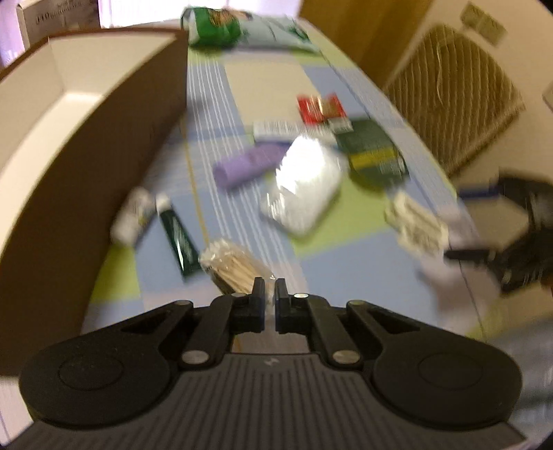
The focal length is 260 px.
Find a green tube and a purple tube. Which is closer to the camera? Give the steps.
Green tube: at (178, 239), depth ≈ 21.5 cm
Purple tube: at (249, 164), depth ≈ 25.2 cm
Depths: 21.5 < 25.2
Closer to the camera: green tube
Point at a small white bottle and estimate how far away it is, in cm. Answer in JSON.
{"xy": [133, 216], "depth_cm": 20.1}
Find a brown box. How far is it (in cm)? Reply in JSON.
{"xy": [86, 166], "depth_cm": 14.2}
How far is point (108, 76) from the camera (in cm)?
26.2
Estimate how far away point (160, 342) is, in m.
0.063
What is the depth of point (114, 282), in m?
0.192
